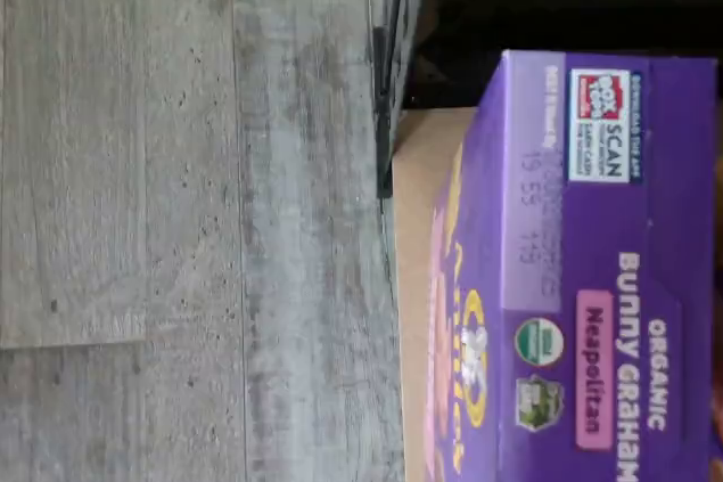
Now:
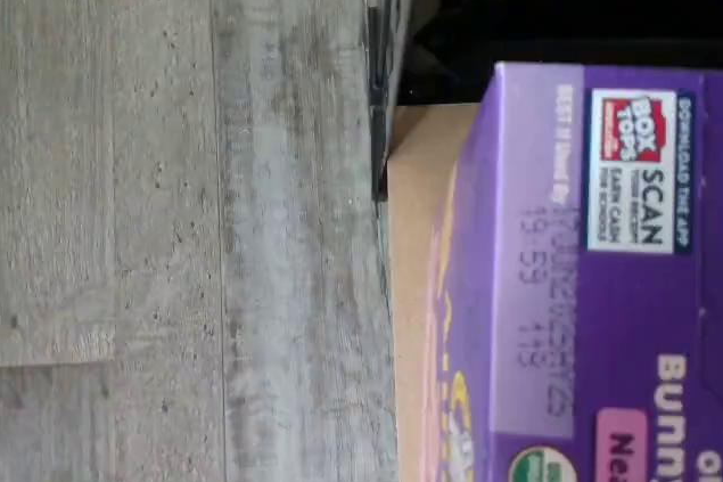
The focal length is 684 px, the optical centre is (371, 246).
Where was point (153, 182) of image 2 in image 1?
[180, 182]
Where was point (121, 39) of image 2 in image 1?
[152, 55]
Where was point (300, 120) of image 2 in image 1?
[312, 126]
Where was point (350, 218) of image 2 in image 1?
[357, 213]
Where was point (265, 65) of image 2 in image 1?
[281, 78]
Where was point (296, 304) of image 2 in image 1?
[309, 290]
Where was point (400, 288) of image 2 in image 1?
[404, 268]
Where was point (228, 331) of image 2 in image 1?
[247, 314]
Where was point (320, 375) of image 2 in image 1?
[330, 354]
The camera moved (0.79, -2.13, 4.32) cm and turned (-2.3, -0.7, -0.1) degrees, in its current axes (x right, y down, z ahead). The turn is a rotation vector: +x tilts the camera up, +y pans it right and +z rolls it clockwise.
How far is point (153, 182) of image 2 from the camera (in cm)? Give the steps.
Same point in image 1: (180, 182)
Lens distortion: small
Without the rotation = (180, 182) rotated by (2.3, 0.7, 0.1) degrees = (188, 154)
Disparity in x = 188 − 153 = 35 px
Pixels from centre = 188 − 371 = -183 px
Depth = (focal length × move right − pixels from centre × move ahead) ÷ disparity = (684 × 0.79 − (-183) × 4.32) ÷ 35 = (540.36 − (-790.56)) ÷ 35 = 1330.92 ÷ 35 = 38.0 cm
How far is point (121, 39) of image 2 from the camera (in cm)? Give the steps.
Same point in image 1: (152, 55)
Lens distortion: small
Without the rotation = (152, 55) rotated by (2.3, 0.7, 0.1) degrees = (159, 25)
Disparity in x = 159 − 121 = 38 px
Pixels from centre = 159 − 371 = -212 px
Depth = (focal length × move right − pixels from centre × move ahead) ÷ disparity = (684 × 0.79 − (-212) × 4.32) ÷ 38 = (540.36 − (-915.84)) ÷ 38 = 1456.2 ÷ 38 = 38.3 cm
